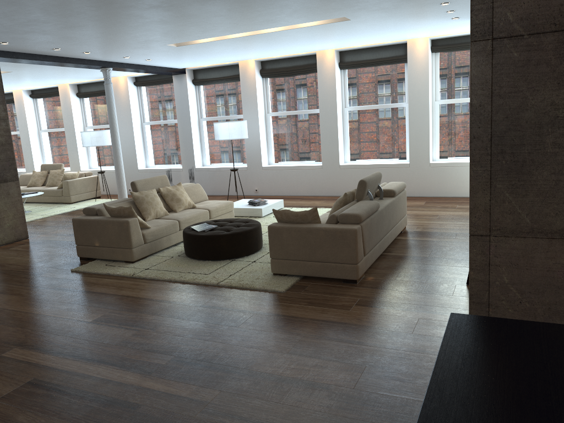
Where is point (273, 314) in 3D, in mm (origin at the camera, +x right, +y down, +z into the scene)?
(-76, 920, 4377)

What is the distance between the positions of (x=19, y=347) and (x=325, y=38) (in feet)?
21.6

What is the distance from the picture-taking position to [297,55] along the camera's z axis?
33.7 ft

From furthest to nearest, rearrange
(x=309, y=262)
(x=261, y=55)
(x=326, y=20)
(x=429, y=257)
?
(x=261, y=55)
(x=326, y=20)
(x=429, y=257)
(x=309, y=262)

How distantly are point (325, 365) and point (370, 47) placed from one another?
311 inches

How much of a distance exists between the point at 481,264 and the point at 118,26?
5.44 metres

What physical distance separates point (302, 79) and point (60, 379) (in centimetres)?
851

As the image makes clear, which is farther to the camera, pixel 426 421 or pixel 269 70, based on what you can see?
pixel 269 70

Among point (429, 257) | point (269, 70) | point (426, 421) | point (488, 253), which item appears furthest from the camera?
point (269, 70)

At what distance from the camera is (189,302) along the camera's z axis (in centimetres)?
480

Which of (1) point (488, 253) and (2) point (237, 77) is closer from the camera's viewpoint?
(1) point (488, 253)

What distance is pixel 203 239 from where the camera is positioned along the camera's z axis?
6080 millimetres

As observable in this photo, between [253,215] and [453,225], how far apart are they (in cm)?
339

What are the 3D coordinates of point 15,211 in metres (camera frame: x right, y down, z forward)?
(-4.41, 0.00, 8.06)

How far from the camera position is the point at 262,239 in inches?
258

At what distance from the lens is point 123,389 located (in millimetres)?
3278

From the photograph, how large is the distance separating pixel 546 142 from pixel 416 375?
168 cm

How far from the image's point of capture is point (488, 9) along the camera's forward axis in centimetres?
241

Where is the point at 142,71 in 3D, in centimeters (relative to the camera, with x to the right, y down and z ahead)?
(-296, -297, 1036)

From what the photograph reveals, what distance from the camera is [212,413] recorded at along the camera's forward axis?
2.94m

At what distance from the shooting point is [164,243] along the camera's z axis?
679 centimetres

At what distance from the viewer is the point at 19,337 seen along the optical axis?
13.9 ft

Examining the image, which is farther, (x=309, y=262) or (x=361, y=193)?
(x=361, y=193)
